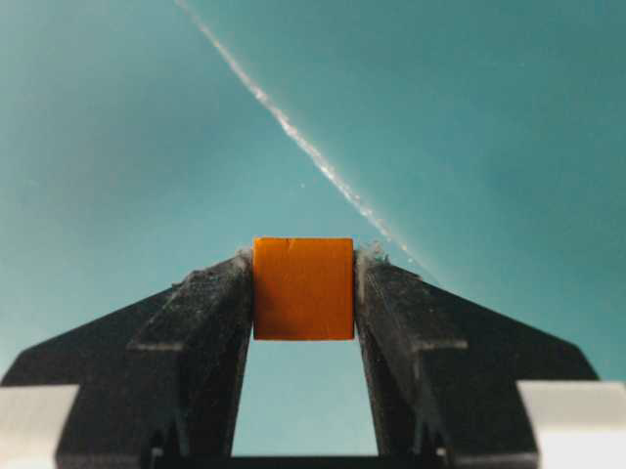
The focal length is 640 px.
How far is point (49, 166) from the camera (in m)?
0.338
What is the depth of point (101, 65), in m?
0.344
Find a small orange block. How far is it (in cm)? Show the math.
Position in the image: (304, 287)
Edges: (303, 237), (303, 340)
Apparent size = 340 − 237 = 103 px
Physical size ≈ 2.3 cm
Distance = focal length × physical size ÷ apparent size = 640 × 2.3 ÷ 103 = 14.3 cm
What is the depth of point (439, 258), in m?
0.329
